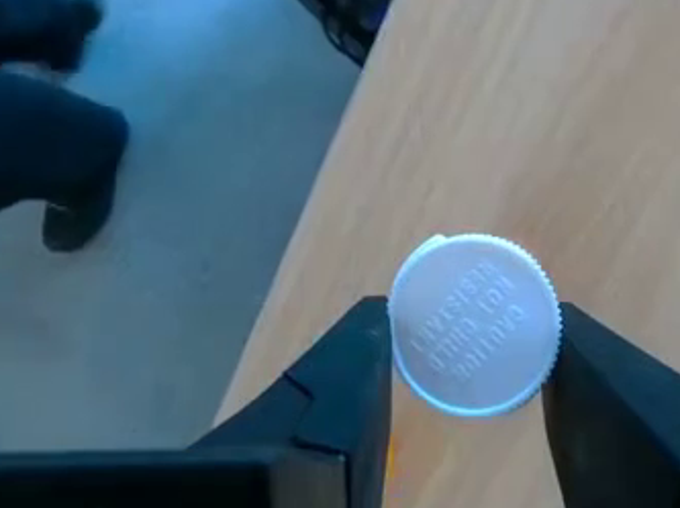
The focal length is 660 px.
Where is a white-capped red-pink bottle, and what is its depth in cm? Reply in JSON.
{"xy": [470, 321], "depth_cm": 10.0}
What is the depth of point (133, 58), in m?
1.23
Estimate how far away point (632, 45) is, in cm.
17.3
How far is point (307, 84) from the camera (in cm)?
114.5
